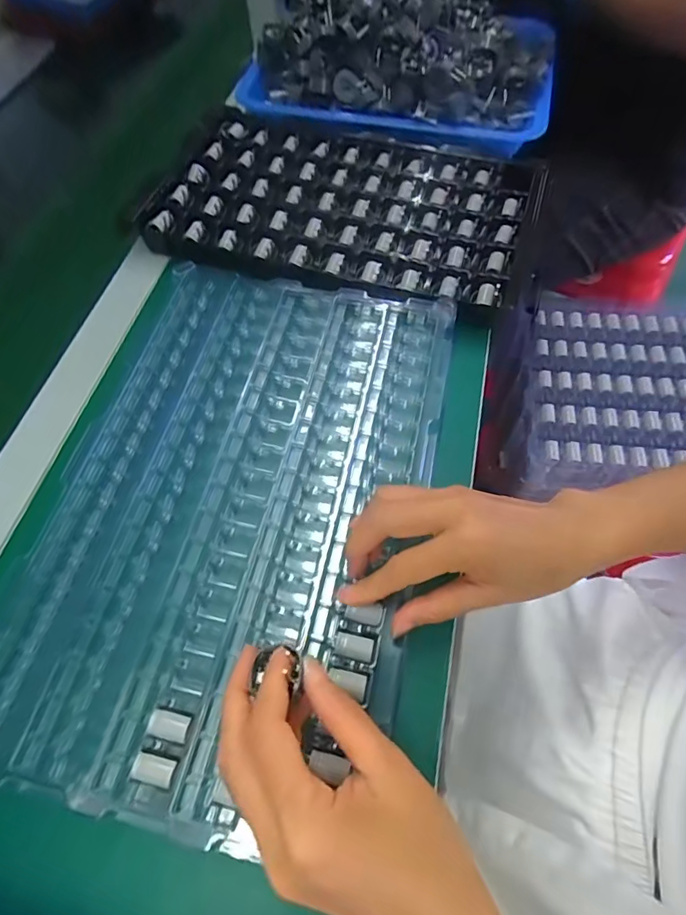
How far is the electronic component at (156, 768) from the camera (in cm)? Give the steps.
Edges: (132, 765), (172, 776)
Physical size: about 2.1 cm
Apparent size = sqrt((172 - 132)^2 + (776 - 765)^2) = 41 px
Focal length: about 500 px
Distance from the camera = focal length * physical size / apparent size = 500 * 2.1 / 41 = 25.6 cm
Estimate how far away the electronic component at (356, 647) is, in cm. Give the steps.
Edges: (333, 642), (374, 652)
Physical size: about 2.4 cm
Apparent size = sqrt((374 - 333)^2 + (652 - 642)^2) = 42 px
Distance from the camera = focal length * physical size / apparent size = 500 * 2.4 / 42 = 28.6 cm
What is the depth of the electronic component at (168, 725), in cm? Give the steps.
Edges: (148, 720), (187, 731)
Physical size: about 2.1 cm
Apparent size = sqrt((187 - 148)^2 + (731 - 720)^2) = 41 px
Distance from the camera = focal length * physical size / apparent size = 500 * 2.1 / 41 = 25.6 cm
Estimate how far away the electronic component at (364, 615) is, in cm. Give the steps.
Edges: (345, 608), (383, 616)
Physical size: about 2.2 cm
Apparent size = sqrt((383 - 345)^2 + (616 - 608)^2) = 39 px
Distance from the camera = focal length * physical size / apparent size = 500 * 2.2 / 39 = 28.2 cm
